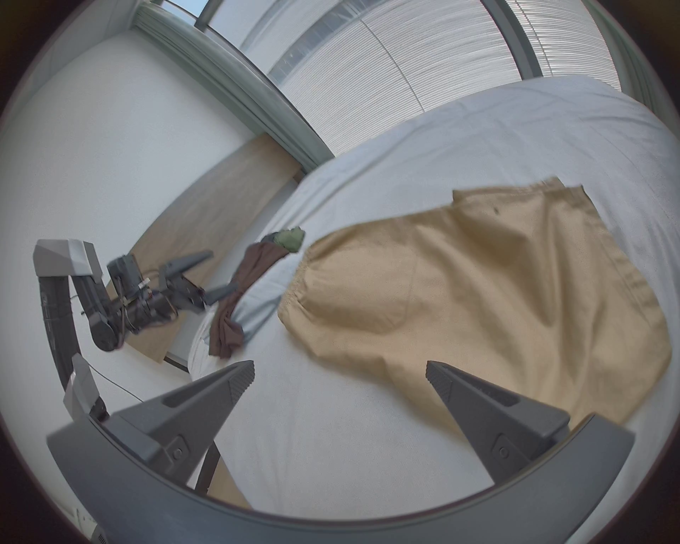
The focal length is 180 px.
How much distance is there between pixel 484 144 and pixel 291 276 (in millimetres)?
519

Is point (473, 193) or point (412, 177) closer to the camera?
point (473, 193)

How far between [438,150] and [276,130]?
117.0 centimetres

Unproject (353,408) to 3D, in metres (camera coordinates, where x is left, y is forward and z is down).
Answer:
(-0.016, 0.169, 0.146)

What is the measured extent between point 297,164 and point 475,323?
146.9 cm

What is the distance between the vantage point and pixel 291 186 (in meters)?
1.238

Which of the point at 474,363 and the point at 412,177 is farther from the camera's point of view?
the point at 412,177

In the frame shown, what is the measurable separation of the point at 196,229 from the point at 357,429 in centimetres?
102.7

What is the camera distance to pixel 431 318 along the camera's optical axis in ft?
0.574

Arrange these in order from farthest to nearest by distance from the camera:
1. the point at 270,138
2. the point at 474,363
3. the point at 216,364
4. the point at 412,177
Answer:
the point at 270,138, the point at 216,364, the point at 412,177, the point at 474,363

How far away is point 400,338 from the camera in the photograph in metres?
0.185

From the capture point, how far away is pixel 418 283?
7.57 inches

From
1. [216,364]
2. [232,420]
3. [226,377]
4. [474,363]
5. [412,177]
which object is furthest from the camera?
[216,364]

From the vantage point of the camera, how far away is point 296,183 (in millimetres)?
1269

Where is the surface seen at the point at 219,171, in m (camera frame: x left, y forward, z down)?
(0.693, 0.865, -0.580)

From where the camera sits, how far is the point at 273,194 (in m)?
1.099

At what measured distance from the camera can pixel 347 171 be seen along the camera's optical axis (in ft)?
2.265

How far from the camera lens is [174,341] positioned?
2.103ft

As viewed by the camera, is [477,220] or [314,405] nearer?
[477,220]

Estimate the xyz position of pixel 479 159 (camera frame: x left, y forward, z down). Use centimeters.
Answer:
(-26.1, 25.6, -21.0)

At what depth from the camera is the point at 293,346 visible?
11.40 inches

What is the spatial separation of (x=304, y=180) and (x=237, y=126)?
2.211 ft

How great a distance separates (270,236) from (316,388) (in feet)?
1.684
